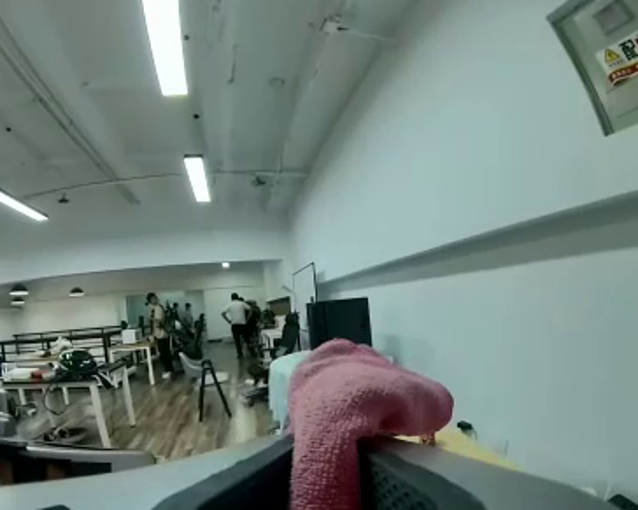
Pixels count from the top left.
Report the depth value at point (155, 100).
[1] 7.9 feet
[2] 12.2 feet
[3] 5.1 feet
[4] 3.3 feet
[1]
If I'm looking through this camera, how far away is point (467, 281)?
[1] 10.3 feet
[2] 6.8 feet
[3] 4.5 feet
[3]
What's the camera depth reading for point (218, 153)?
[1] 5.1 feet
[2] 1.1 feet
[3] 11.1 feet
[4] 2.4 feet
[3]
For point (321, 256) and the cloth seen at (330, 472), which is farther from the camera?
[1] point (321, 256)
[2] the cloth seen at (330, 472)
[1]
